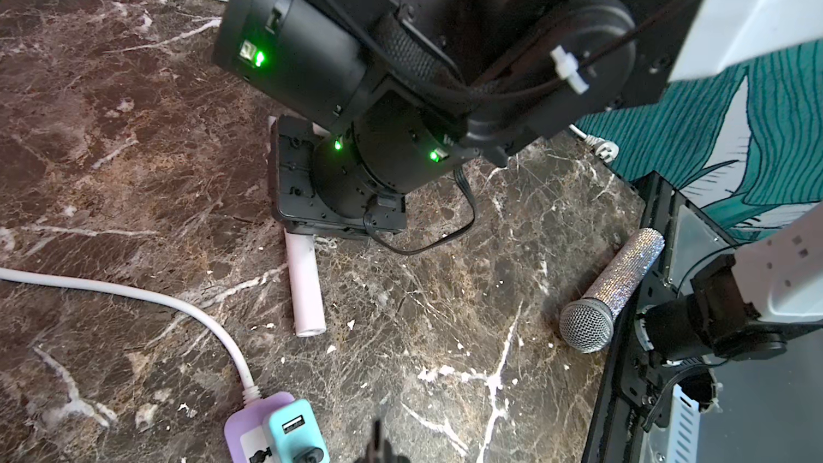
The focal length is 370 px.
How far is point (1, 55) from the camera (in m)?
0.32
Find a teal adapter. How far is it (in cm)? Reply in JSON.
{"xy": [293, 431], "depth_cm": 21.4}
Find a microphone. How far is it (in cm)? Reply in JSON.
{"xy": [588, 315], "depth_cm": 37.9}
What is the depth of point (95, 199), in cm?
29.8
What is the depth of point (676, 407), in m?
0.43
